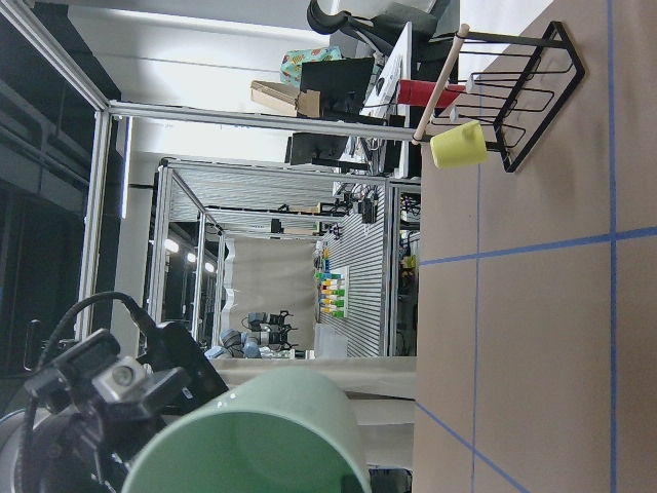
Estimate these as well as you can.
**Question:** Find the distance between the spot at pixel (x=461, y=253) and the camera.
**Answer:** about 1095 millimetres

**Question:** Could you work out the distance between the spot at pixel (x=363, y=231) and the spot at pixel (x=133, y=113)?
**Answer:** about 1406 millimetres

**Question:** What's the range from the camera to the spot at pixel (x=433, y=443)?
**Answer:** about 1205 millimetres

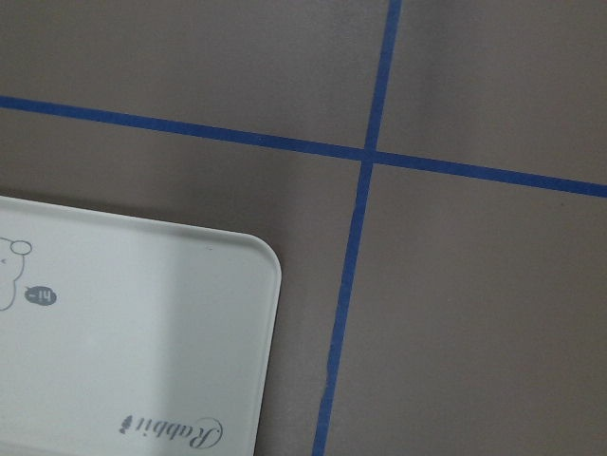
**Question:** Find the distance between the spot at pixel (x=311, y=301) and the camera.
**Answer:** about 377 millimetres

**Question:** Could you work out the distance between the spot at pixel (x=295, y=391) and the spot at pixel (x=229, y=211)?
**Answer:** about 166 millimetres

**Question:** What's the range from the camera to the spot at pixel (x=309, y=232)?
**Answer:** about 377 millimetres

